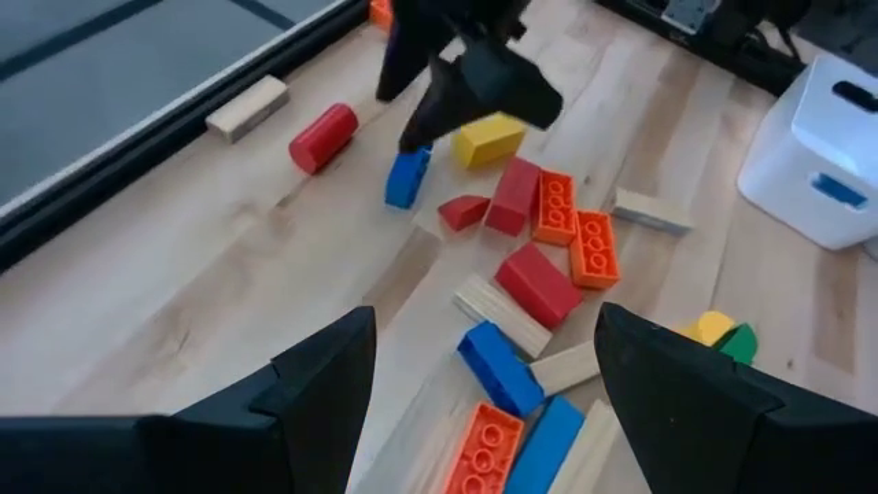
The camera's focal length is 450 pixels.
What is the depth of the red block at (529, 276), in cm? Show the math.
Real size ≈ 6.0 cm
Endpoints: (508, 256), (567, 314)
Apparent size = √((567 - 508)² + (314 - 256)²) = 83 px
Distance = focal length × real size / apparent size = 450 × 6.0 / 83 = 32.5 cm
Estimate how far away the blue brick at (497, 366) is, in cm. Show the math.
Real size ≈ 6.3 cm
Endpoints: (471, 331), (530, 410)
Apparent size = √((530 - 471)² + (410 - 331)²) = 99 px
Distance = focal length × real size / apparent size = 450 × 6.3 / 99 = 28.6 cm
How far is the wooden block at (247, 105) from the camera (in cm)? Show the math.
Real size ≈ 3.0 cm
Endpoints: (239, 94), (258, 122)
Apparent size = √((258 - 239)² + (122 - 94)²) = 34 px
Distance = focal length × real size / apparent size = 450 × 3.0 / 34 = 39.7 cm
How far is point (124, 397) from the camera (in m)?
0.27
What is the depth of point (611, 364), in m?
0.10
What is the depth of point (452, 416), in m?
0.30
